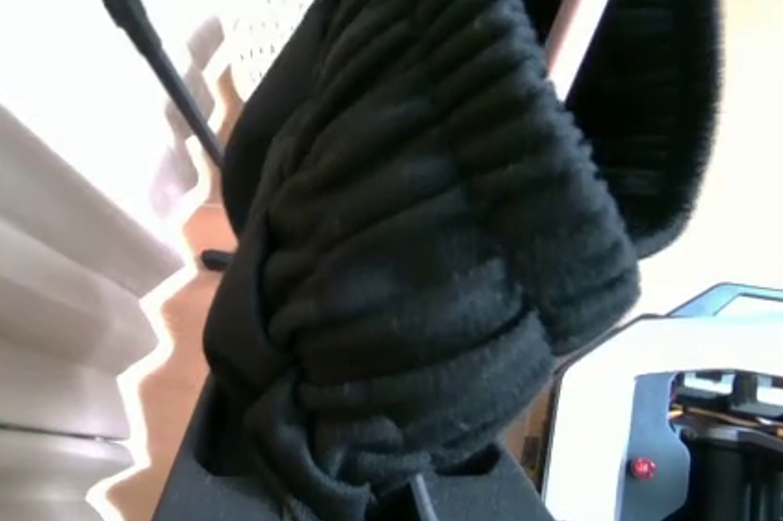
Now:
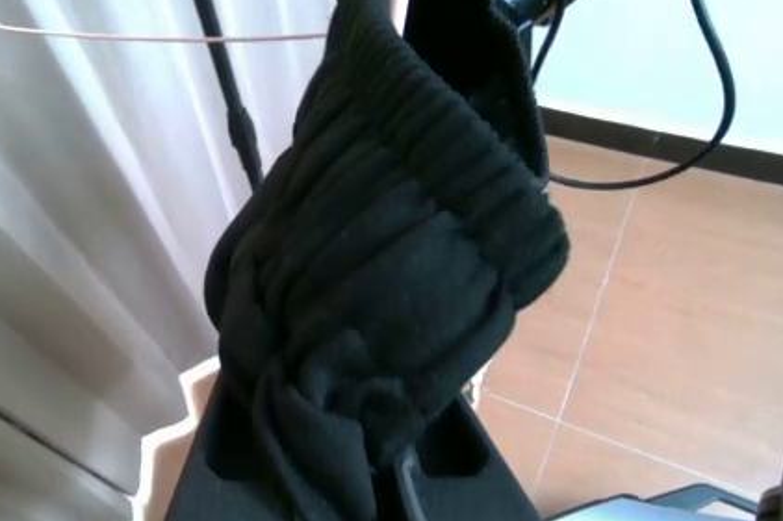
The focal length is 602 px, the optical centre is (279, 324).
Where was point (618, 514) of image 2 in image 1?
[640, 336]
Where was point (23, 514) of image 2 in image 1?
[17, 501]
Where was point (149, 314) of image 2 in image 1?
[85, 250]
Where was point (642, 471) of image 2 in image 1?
[647, 280]
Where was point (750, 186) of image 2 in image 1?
out of view
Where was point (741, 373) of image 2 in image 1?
[734, 149]
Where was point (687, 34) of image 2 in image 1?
out of view
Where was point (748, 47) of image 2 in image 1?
out of view
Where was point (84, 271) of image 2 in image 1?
out of view
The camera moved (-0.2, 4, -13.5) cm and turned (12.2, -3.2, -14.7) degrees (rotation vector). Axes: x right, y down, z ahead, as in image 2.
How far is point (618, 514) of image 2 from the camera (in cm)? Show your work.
Same point in image 1: (640, 336)
Lens distortion: small
Corrected for the turn = (640, 336) rotated by (-12.2, 3.2, 14.7) degrees = (672, 573)
Parallax in y = 573 − 514 = 59 px
Pixels from centre = 573 − 324 = 249 px
Depth = (focal length × move down − pixels from centre × move ahead) ÷ parallax = (602 × 4 − 249 × (-13.5)) ÷ 59 = (2408 − (-3361.5)) ÷ 59 = 5769.5 ÷ 59 = 97.8 cm
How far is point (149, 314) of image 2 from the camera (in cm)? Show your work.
Same point in image 1: (85, 250)
Lens distortion: small
Corrected for the turn = (85, 250) rotated by (-12.2, 3.2, 14.7) degrees = (131, 336)
Parallax in y = 336 − 314 = 22 px
Pixels from centre = 336 − 324 = 12 px
Depth = (focal length × move down − pixels from centre × move ahead) ÷ parallax = (602 × 4 − 12 × (-13.5)) ÷ 22 = (2408 − (-162)) ÷ 22 = 2570 ÷ 22 = 116.8 cm
